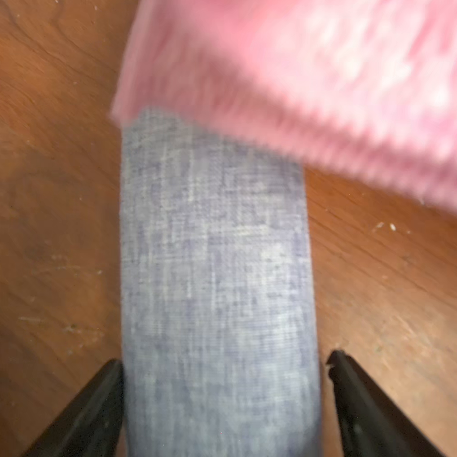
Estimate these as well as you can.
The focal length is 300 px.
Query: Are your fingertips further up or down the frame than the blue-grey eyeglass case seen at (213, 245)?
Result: The fingertips are further down in the frame.
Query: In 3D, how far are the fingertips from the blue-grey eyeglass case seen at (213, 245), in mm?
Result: Around 38 mm, I'd say.
